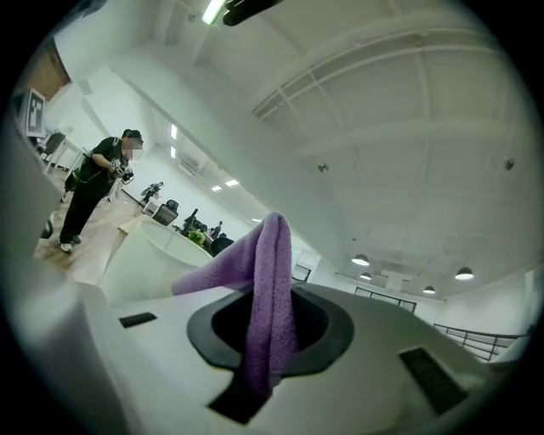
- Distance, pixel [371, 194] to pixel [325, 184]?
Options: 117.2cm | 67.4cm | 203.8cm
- 117.2cm
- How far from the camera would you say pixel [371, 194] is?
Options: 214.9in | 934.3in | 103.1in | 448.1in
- 103.1in
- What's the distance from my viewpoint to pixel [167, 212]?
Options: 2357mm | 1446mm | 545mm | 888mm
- 2357mm
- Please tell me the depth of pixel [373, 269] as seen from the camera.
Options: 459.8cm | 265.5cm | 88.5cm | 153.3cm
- 459.8cm
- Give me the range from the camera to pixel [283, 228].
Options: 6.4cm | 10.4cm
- 10.4cm
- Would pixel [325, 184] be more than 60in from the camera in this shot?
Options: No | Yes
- Yes
